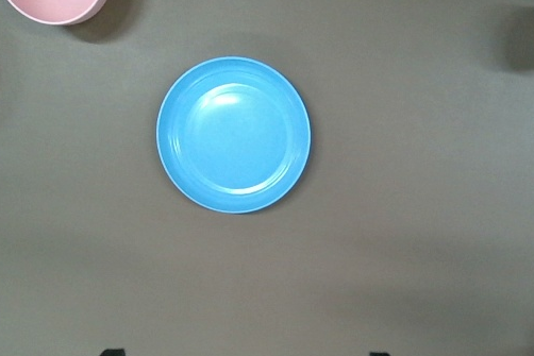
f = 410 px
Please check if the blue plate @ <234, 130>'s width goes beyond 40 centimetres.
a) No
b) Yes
a) No
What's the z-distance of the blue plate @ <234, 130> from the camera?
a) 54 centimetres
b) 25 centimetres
a) 54 centimetres
